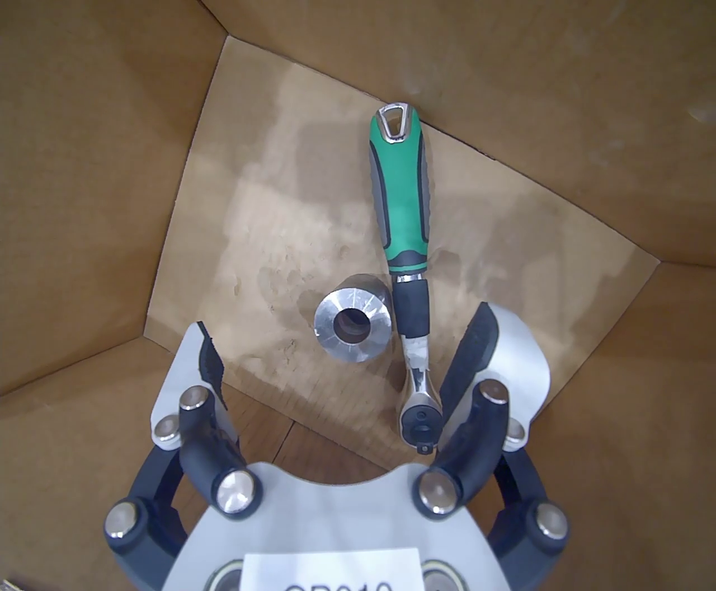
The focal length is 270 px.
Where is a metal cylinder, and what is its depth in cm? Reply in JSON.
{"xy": [351, 320], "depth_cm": 14.8}
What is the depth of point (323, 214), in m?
0.169
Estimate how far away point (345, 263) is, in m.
0.175
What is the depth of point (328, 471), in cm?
18.8
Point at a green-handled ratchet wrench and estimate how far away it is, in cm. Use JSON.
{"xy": [399, 165], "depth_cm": 13.7}
